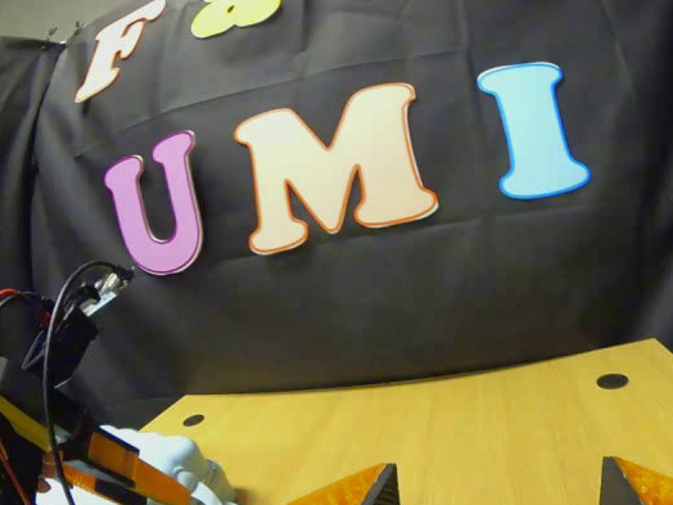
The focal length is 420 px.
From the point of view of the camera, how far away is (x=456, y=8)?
2.366 feet

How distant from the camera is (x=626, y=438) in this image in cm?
39.3

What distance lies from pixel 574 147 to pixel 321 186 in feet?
1.60

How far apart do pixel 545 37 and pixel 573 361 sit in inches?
29.94

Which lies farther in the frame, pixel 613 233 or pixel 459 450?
pixel 613 233

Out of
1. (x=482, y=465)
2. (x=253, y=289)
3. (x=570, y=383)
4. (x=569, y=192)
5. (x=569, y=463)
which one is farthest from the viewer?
(x=253, y=289)

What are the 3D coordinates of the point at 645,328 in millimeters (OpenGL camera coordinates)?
(615, -171, -650)

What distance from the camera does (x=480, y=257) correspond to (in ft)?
2.34

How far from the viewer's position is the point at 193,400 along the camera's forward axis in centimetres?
94.0

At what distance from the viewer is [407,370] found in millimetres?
782

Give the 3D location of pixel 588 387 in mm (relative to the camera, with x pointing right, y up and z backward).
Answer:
(404, -256, -552)

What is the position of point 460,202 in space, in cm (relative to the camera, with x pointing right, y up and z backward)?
(22.1, 10.5, -72.3)

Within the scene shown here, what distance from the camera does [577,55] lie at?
0.65 m

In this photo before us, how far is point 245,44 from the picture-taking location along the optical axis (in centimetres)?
84.2

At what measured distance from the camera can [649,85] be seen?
0.61 metres

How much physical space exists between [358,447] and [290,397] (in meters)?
0.28

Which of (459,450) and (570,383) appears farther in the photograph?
(570,383)

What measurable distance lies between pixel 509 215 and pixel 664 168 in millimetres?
358

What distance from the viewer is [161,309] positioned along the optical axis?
36.29 inches

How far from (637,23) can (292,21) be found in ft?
2.53

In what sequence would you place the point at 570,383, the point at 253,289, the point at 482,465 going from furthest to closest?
1. the point at 253,289
2. the point at 570,383
3. the point at 482,465

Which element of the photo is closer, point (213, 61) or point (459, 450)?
point (459, 450)

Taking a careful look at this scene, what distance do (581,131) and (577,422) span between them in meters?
0.60
